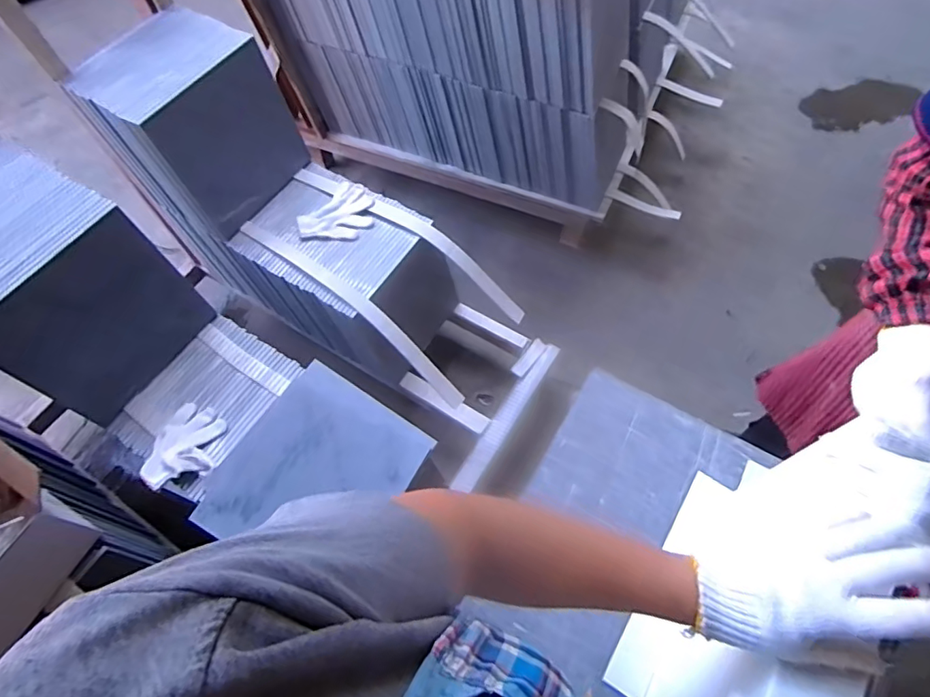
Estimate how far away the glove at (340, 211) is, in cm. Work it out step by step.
Endpoints: (302, 239), (367, 189)
Real size ≈ 18.9 cm
Apparent size = √((367 - 302)² + (239 - 189)²) = 82 px
Focal length ≈ 530 px
Distance from the camera = focal length · real size / apparent size = 530 · 18.9 / 82 = 122.2 cm
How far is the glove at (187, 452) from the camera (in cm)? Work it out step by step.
Endpoints: (195, 404), (152, 490)
Real size ≈ 17.8 cm
Apparent size = √((195 - 152)² + (490 - 404)²) = 96 px
Distance from the camera = focal length · real size / apparent size = 530 · 17.8 / 96 = 98.3 cm
